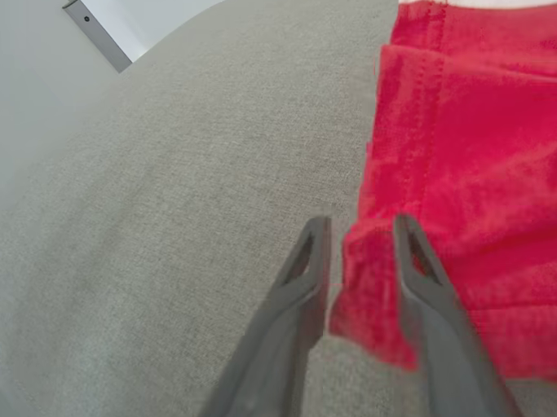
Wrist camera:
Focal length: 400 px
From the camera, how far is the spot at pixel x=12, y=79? It's 94.1 centimetres away.
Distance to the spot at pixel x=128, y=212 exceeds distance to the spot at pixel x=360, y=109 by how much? Approximately 6.3 centimetres.
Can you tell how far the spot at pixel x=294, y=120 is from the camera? 23.3 centimetres.
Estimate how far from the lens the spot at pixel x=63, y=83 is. About 102.7 centimetres.
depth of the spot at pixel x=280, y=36 Somewhere near 31.8 centimetres.
